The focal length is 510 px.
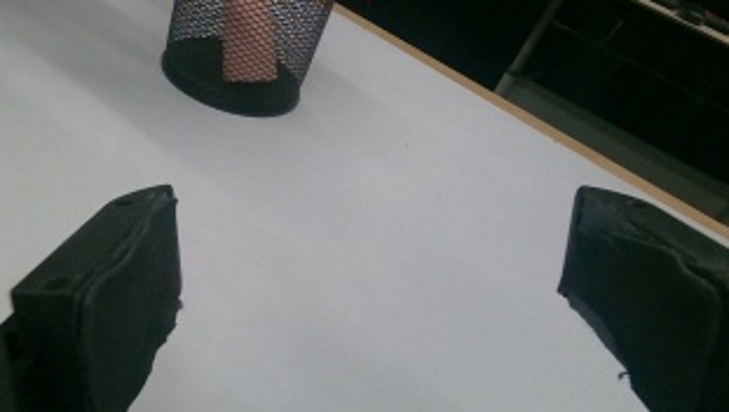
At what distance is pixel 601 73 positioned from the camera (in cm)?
160.7

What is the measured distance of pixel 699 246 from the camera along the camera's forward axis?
78 millimetres

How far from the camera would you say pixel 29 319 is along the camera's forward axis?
0.057 metres

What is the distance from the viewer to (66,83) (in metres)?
0.231

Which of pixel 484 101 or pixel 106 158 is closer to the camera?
pixel 106 158

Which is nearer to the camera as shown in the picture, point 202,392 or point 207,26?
point 202,392

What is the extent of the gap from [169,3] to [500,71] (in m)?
1.484

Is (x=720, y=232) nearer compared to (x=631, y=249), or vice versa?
(x=631, y=249)

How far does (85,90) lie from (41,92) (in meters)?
0.020

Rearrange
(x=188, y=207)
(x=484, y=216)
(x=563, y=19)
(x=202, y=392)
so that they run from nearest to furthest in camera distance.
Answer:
1. (x=202, y=392)
2. (x=188, y=207)
3. (x=484, y=216)
4. (x=563, y=19)

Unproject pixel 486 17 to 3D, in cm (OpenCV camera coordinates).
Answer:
(39.2, -61.2, 165.1)

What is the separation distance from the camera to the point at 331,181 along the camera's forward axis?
10.12 inches

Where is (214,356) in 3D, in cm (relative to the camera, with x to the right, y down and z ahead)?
(-4.7, 4.7, 15.7)

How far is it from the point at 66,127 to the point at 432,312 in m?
0.173

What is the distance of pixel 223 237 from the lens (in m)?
0.197

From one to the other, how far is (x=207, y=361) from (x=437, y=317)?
0.312 ft

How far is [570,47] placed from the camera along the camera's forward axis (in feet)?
5.258

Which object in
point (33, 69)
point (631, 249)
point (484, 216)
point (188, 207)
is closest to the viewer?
point (631, 249)

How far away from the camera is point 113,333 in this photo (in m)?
0.065

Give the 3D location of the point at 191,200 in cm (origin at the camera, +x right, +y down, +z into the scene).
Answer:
(-7.2, -0.2, 20.5)

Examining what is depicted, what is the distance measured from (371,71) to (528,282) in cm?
21.3

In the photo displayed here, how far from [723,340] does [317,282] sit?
0.477 feet

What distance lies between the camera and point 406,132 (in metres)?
0.335
